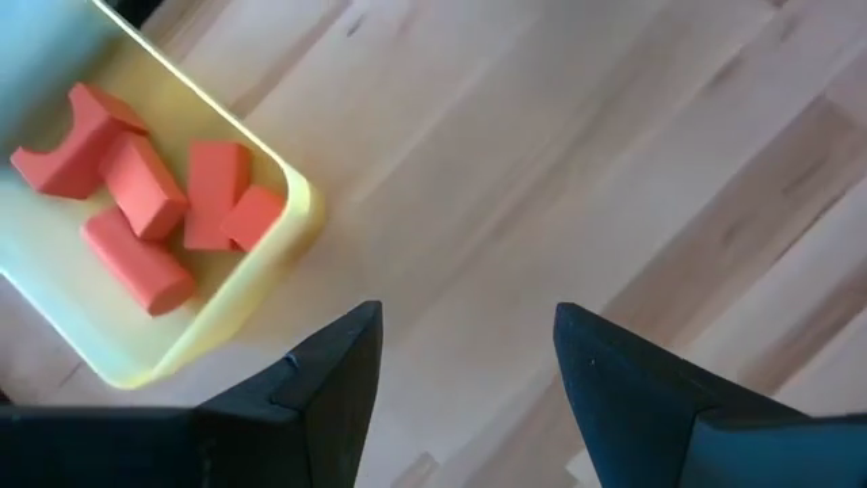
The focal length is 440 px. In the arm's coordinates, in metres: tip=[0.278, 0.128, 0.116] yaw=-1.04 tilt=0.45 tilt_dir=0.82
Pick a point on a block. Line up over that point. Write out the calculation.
Block: at (58, 171)
Where the gripper would land: (489, 303)
Error right in the picture ≈ -0.238 m
Error up in the picture ≈ 0.074 m
Picture right, in the arm's axes = (cos(yaw), sin(yaw)) = (cos(-1.04), sin(-1.04)) = (0.506, -0.862)
Picture up, in the arm's axes = (-sin(yaw), cos(yaw)) = (0.862, 0.506)
Move = error right × picture right + error up × picture up = -0.238 × (0.506, -0.862) + 0.074 × (0.862, 0.506) = (-0.057, 0.243) m
Target = tip + move = (0.278, 0.128) + (-0.057, 0.243) = (0.221, 0.371) m
Length of the move = √((-0.057)² + 0.243²) = 0.250 m
Lined up before the move (within 0.02 m)? 0.250 ≥ 0.02, so no
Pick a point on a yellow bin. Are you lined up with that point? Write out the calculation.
Yellow bin: at (133, 346)
Where the gripper would land: (489, 303)
Error right in the picture ≈ -0.210 m
Error up in the picture ≈ -0.025 m
Picture right, in the arm's axes = (cos(yaw), sin(yaw)) = (cos(-1.04), sin(-1.04)) = (0.506, -0.862)
Picture up, in the arm's axes = (-sin(yaw), cos(yaw)) = (0.862, 0.506)
Move = error right × picture right + error up × picture up = -0.210 × (0.506, -0.862) + (-0.025) × (0.862, 0.506) = (-0.128, 0.168) m
Target = tip + move = (0.278, 0.128) + (-0.128, 0.168) = (0.150, 0.296) m
Length of the move = √((-0.128)² + 0.168²) = 0.211 m
Lined up (within 0.02 m)? 0.211 ≥ 0.02, so no
